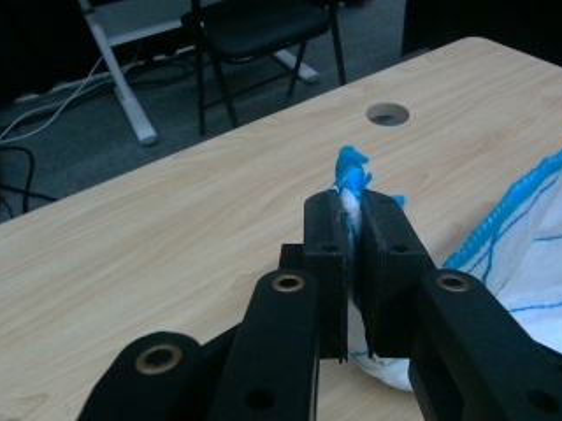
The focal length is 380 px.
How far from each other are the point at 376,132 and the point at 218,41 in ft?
2.582

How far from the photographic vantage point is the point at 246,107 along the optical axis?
1.570 metres

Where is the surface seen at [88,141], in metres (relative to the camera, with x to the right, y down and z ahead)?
(-0.771, -0.280, 1.591)

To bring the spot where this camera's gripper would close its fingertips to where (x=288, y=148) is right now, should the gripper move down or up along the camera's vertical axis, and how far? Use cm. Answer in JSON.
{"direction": "up", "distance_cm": 7.4}

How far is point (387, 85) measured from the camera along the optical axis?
479mm

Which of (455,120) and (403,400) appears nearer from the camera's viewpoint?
(403,400)

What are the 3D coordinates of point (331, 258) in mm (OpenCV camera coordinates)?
(10, 10, 77)

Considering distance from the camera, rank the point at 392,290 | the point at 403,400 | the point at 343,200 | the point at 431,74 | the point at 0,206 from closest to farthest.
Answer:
the point at 392,290, the point at 343,200, the point at 403,400, the point at 431,74, the point at 0,206

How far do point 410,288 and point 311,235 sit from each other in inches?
0.94

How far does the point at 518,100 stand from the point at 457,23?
97.9 cm

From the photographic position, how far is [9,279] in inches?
13.09

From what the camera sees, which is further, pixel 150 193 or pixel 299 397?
pixel 150 193

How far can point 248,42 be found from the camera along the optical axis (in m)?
1.041

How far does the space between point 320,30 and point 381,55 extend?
2.579ft

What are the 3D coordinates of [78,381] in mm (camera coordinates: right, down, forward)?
(-134, 114, 263)

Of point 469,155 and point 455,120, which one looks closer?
point 469,155

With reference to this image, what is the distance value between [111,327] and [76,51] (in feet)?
6.293

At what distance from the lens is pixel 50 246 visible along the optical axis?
13.89 inches

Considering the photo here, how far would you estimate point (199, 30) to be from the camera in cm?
104.8

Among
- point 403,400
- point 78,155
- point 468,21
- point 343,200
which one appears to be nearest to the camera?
point 343,200

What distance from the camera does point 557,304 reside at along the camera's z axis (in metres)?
0.224

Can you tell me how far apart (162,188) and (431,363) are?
353 millimetres

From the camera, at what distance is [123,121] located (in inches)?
65.54

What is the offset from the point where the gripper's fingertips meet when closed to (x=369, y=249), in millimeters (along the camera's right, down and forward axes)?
(1, 3, -24)

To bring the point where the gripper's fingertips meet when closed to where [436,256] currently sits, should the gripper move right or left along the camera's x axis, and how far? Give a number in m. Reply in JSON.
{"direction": "right", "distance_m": 0.104}

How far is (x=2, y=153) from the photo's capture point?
5.250ft

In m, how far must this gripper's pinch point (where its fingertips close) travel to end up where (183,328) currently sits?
0.206
